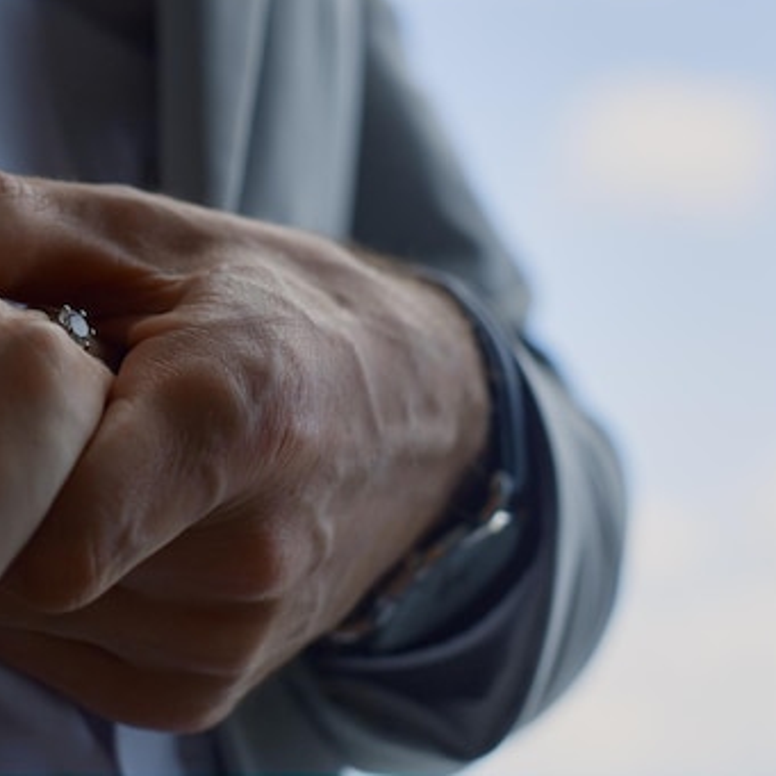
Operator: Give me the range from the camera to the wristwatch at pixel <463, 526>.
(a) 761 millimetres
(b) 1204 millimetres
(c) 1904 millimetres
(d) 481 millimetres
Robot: (d) 481 millimetres
